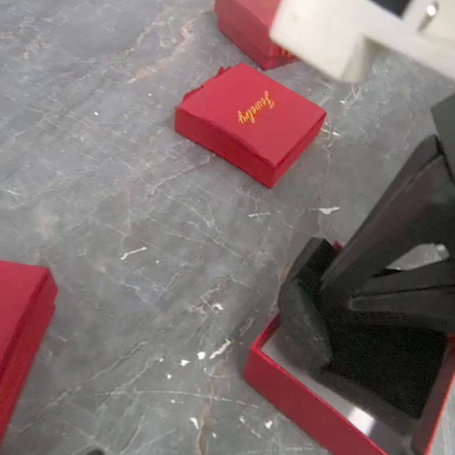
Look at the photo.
What is the distance between the camera and the square red cardboard box at <245, 118> (centimeters)?
Roughly 29.1 cm.
Ignore everything else; how wide is the square red cardboard box at <245, 118> (centimeters)?
Roughly 9.0 cm.
